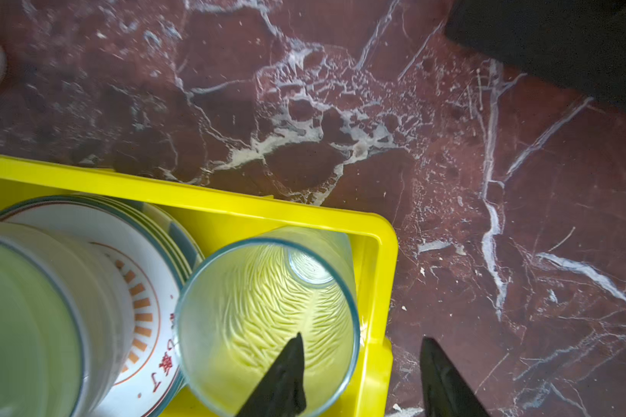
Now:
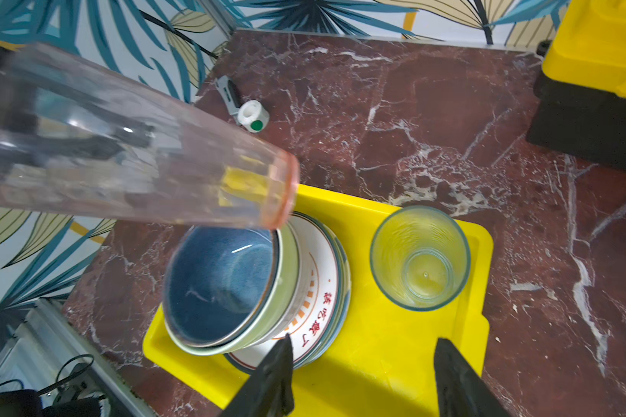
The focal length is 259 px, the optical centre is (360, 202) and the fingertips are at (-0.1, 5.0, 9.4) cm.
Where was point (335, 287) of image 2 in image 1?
[180, 302]
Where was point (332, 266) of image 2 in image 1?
[169, 279]
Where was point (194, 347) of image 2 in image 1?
out of view
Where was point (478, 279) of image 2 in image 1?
[380, 290]
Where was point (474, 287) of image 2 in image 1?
[376, 303]
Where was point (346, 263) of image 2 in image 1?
[196, 260]
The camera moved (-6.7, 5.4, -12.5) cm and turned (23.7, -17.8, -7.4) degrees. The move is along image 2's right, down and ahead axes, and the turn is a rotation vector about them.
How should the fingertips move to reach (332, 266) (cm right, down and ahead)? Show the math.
Match in image 1: (169, 279)
Lens distortion: small
Without the rotation = (169, 279) rotated by (-23.7, 17.8, 7.4) degrees = (235, 368)
Parallax in y = 368 - 266 = 102 px
Pixels from centre = 368 - 202 = 166 px
Depth = (focal length * move down - pixels from centre * move ahead) / parallax = (259 * 5.4 - 166 * (-12.5)) / 102 = (1398.6 - (-2075)) / 102 = 3473.6 / 102 = 34.1 cm
Right of the camera: about -3.7 cm
Down from the camera: about 7.8 cm
From the fingertips = (right, down, depth) - fingertips = (-3.7, 7.8, 34.1) - (-0.1, 5.0, 9.4) = (-3.6, 2.8, 24.7) cm
If I closed now, would that point be between the fingertips? no
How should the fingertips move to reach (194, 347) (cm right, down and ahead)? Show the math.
Match in image 1: out of view, so can't triangulate
Depth: about 24.9 cm
Right of the camera: about -15.9 cm
Down from the camera: about 13.1 cm
From the fingertips = (right, down, depth) - fingertips = (-15.9, 13.1, 24.9) - (-0.1, 5.0, 9.4) = (-15.8, 8.1, 15.5) cm
If I closed now, would that point be between the fingertips? no
